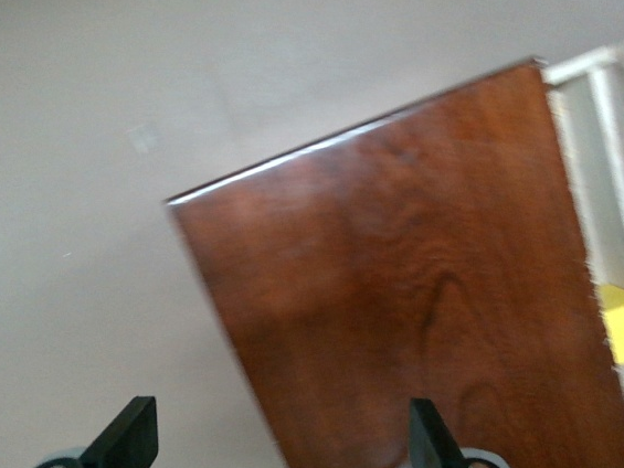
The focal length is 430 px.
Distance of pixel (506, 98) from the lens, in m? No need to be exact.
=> 0.27 m
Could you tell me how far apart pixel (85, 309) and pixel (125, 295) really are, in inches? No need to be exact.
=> 2 in
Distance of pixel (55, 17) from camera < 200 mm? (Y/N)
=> N
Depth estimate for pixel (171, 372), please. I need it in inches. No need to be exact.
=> 20 in
